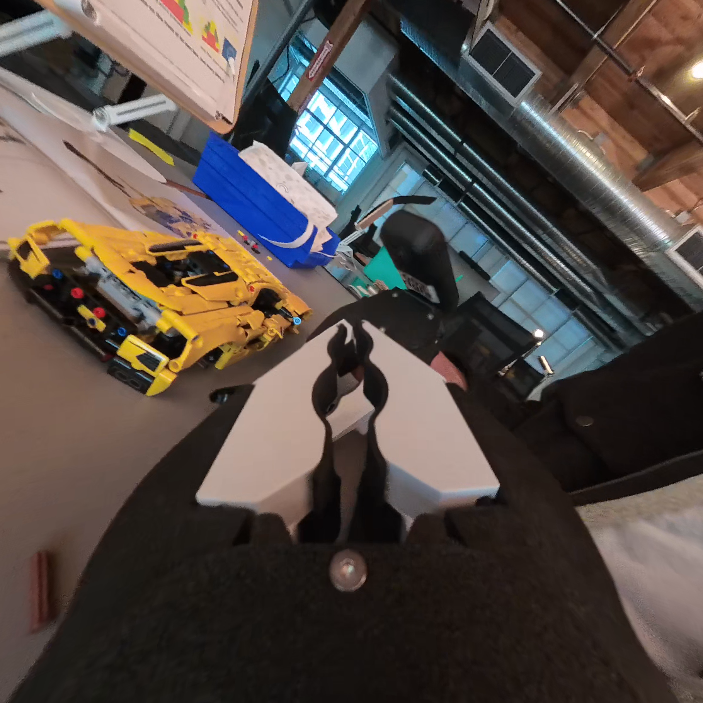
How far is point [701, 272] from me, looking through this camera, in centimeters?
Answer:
Roughly 288.3 centimeters.
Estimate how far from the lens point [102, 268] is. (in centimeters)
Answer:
Roughly 19.1 centimeters.
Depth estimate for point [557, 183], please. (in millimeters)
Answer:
Roughly 4552 millimeters.
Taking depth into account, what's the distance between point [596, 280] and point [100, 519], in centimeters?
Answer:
Roughly 622.7 centimeters.
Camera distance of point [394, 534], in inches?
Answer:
Roughly 8.5 inches.
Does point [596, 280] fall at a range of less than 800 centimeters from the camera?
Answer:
Yep.
